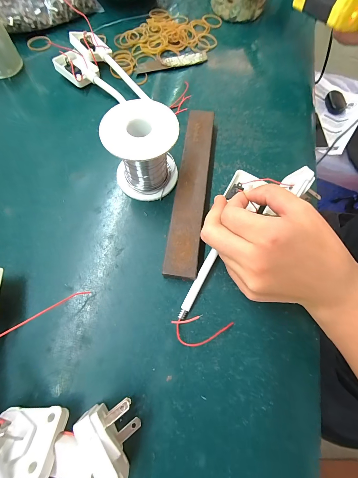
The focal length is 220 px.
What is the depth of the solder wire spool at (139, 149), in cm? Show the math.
Edges: (139, 98), (139, 200)
True size ≈ 9.8 cm
Size in pixels = 200 - 98 = 102 px
Distance = focal length * true size / size in pixels = 220 * 9.8 / 102 = 21.1 cm
